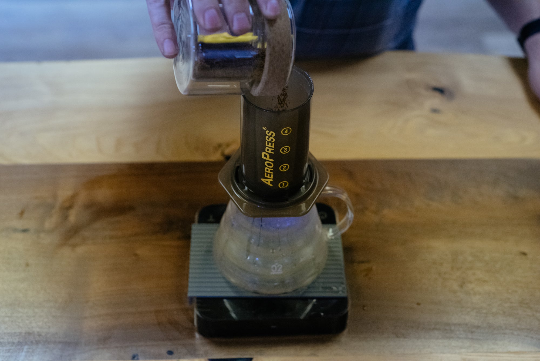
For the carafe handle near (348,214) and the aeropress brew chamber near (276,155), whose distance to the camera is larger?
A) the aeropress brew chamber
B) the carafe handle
B
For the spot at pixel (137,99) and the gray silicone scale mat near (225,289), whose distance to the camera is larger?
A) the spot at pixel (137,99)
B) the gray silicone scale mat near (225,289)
A
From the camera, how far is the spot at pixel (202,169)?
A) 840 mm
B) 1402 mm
A
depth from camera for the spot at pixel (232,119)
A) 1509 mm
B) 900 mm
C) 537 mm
B
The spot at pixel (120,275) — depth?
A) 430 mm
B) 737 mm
B
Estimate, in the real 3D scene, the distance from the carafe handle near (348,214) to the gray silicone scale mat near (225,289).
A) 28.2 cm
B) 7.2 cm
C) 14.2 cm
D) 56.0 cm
C
